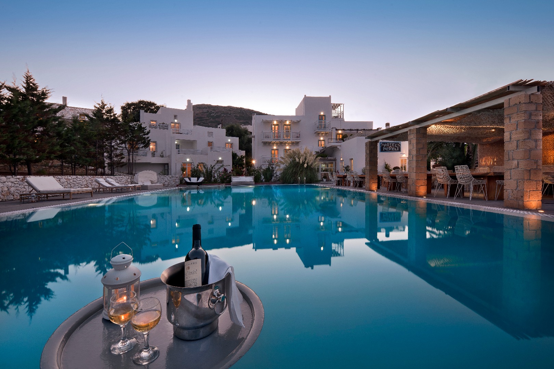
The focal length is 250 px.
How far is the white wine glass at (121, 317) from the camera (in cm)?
72.2
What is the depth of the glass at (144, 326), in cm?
68.8
